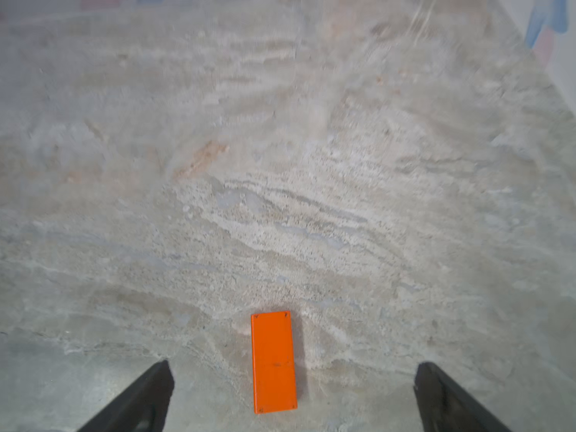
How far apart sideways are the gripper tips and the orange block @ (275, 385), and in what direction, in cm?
Left by 1.7 cm
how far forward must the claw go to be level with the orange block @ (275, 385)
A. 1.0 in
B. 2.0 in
B.
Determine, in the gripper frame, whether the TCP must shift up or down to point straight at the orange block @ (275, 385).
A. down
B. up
A.
